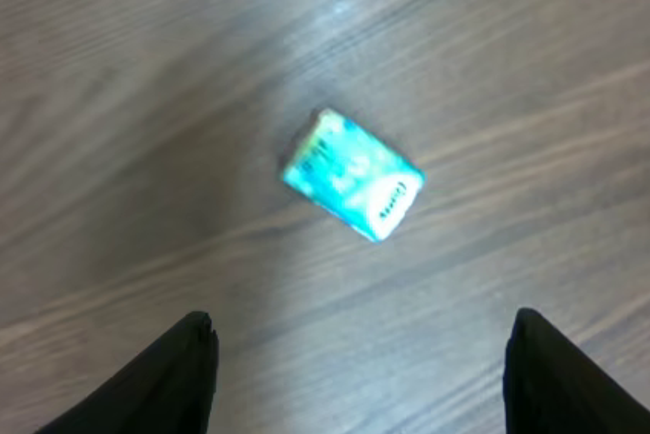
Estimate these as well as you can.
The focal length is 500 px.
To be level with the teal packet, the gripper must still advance 18.8 centimeters.
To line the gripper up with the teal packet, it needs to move 0.6 centimeters to the right.
